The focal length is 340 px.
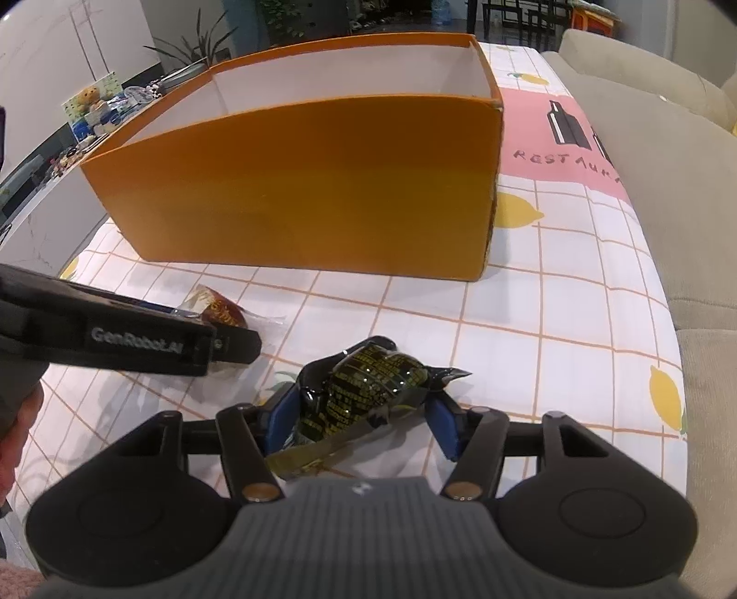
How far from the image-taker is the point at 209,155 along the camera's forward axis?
166 millimetres

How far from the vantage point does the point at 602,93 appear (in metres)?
0.439

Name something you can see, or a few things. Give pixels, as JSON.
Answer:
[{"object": "red snack", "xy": [221, 311]}, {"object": "grey sofa", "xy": [668, 184]}]

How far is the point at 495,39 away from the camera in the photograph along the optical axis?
8.315ft

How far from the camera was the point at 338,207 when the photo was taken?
181 mm

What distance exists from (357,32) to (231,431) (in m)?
4.497

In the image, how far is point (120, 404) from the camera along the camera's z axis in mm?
186

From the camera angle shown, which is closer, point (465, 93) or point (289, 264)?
point (289, 264)

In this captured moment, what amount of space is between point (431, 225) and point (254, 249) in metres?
0.120

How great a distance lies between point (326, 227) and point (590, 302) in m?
0.171

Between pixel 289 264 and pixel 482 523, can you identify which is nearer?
pixel 482 523

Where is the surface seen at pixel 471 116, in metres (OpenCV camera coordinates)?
(0.045, -0.081, 0.123)

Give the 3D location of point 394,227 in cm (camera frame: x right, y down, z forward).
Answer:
(1.7, -4.5, 18.5)

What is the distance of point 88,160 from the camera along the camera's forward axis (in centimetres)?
18.0

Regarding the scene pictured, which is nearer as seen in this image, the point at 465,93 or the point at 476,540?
the point at 476,540

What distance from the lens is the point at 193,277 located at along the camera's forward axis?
247 millimetres

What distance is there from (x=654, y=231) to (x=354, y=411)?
1.020 ft

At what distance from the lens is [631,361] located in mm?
157
